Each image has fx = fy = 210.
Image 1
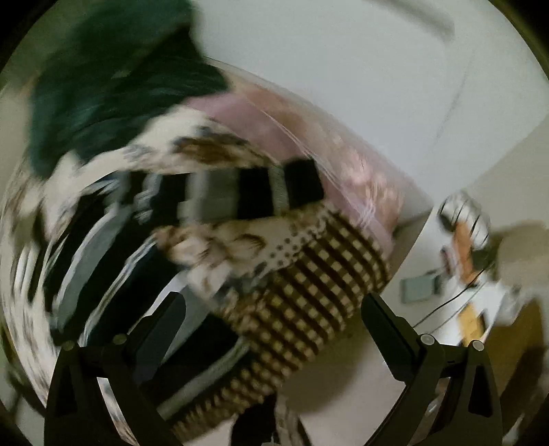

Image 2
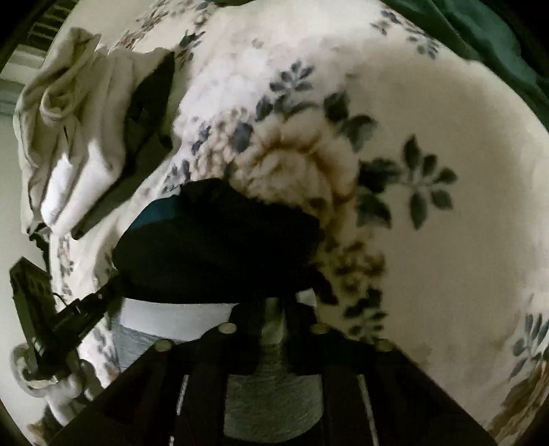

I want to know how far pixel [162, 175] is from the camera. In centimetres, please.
20.6cm
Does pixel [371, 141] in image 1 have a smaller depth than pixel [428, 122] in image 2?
Nope
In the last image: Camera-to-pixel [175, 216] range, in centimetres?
14.1cm
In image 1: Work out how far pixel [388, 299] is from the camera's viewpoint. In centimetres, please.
30.9cm
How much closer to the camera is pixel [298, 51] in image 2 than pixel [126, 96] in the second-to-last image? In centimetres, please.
19.7cm
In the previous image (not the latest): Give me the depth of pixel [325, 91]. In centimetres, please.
39.5cm
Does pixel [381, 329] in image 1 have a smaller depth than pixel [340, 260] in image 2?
Yep
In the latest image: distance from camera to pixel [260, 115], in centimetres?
15.7cm
